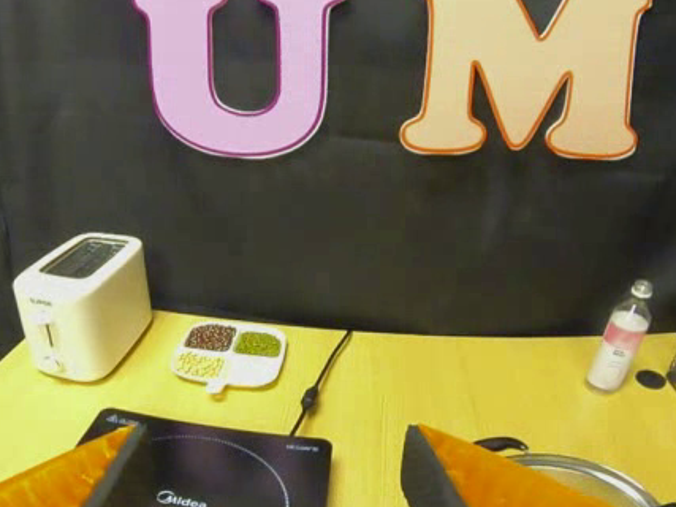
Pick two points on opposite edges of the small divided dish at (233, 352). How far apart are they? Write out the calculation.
True span: about 15.0 cm
Opposite edges: (174, 352), (281, 366)
Span in the image = sqrt((281 - 174)^2 + (366 - 352)^2) = 108 px
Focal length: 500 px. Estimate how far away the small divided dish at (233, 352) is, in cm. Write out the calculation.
Depth = focal length * true span / span in the image = 500 * 15.0 / 108 = 69.4 cm
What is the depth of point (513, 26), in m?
0.541
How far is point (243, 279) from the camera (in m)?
0.765
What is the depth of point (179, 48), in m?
0.662
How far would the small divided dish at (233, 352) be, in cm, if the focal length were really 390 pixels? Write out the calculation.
Depth = focal length * true span / span in the image = 390 * 15.0 / 108 = 54.2 cm
